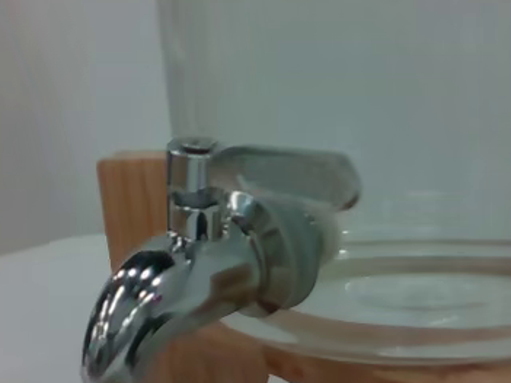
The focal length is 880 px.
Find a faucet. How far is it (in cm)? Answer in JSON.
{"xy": [200, 267], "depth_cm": 20.6}
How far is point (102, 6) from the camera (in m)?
0.645
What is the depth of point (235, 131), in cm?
22.3
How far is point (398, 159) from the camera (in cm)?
21.3
